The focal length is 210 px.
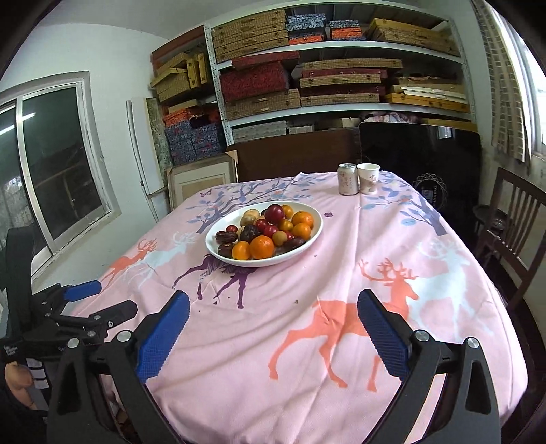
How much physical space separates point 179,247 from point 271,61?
1.237 m

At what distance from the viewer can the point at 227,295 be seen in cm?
33.9

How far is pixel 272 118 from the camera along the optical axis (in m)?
1.301

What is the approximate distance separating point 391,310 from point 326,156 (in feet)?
4.104

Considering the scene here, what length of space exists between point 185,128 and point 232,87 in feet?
1.983

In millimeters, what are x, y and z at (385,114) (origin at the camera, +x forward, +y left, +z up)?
(1141, -773, 822)

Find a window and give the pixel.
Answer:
(58, 163)

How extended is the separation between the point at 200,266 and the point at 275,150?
1.165m

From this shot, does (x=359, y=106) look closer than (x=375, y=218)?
No

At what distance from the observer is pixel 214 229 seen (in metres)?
0.494

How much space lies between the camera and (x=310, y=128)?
1322mm

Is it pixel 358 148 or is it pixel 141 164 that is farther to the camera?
pixel 141 164

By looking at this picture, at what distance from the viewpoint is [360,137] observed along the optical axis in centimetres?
112.8

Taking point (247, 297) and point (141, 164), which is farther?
point (141, 164)

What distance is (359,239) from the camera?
0.402m

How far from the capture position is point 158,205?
5.247 ft

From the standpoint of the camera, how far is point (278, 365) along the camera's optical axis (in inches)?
8.26

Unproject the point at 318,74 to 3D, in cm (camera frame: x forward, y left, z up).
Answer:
(109.2, -29.5, 105.6)
